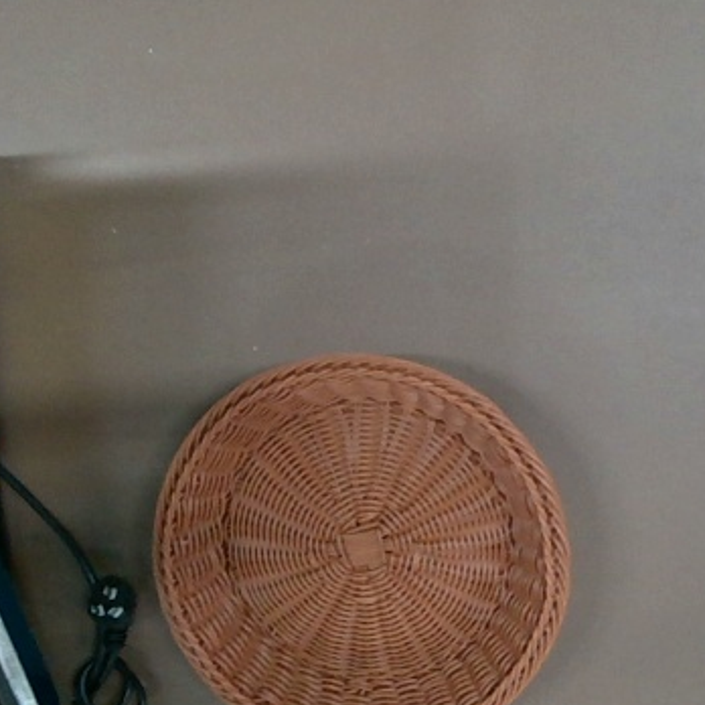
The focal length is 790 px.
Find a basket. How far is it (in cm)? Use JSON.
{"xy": [365, 547], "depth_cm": 58.9}
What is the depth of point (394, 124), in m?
0.556
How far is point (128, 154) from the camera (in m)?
0.580
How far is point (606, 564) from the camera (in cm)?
58.8
